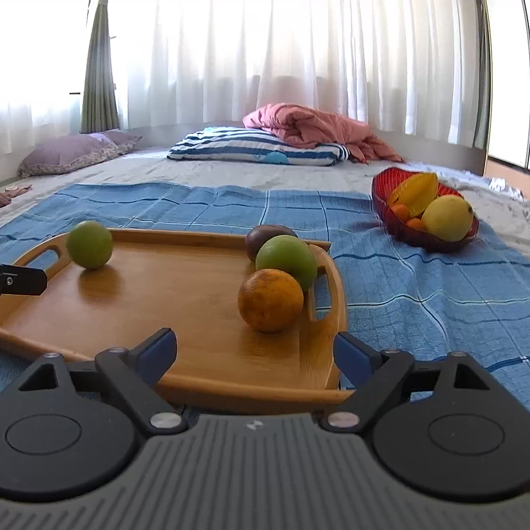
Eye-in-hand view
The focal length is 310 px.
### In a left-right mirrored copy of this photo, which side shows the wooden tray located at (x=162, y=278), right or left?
Right.

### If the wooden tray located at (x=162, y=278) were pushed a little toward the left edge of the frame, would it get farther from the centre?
Yes.

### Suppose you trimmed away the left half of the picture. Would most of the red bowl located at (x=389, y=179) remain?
Yes.

